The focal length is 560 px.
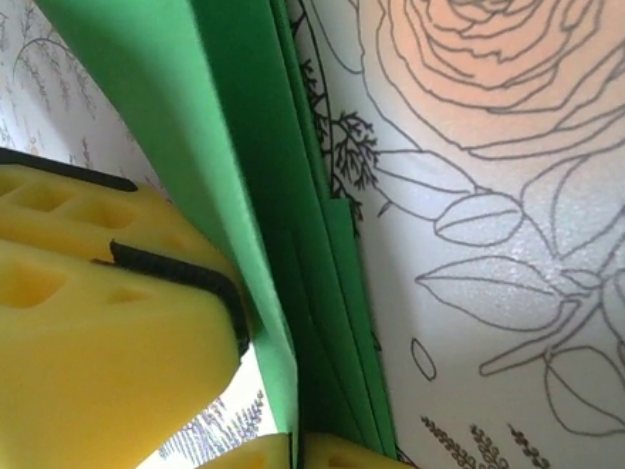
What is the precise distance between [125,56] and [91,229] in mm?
29

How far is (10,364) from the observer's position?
64 millimetres

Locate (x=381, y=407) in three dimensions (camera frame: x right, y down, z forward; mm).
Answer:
(10, 24, 78)

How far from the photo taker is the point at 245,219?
0.07 metres

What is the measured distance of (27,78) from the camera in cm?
19.6

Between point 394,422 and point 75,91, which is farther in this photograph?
point 75,91

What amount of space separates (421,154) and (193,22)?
33mm

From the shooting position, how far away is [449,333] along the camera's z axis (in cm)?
6.5

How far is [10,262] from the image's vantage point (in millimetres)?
78

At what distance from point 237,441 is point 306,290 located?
0.199 ft

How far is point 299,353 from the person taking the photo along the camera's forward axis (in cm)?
8.7

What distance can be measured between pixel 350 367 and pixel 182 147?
42 mm

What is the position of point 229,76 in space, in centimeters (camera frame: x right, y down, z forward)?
(-1.2, -2.2, 7.7)

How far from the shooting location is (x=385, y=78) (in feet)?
0.21

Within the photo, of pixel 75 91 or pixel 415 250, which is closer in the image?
pixel 415 250

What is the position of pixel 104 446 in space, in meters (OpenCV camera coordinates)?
(-0.029, 0.029, 0.074)

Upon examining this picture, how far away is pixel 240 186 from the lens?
0.237ft

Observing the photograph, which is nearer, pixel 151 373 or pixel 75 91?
pixel 151 373

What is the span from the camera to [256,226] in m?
0.07
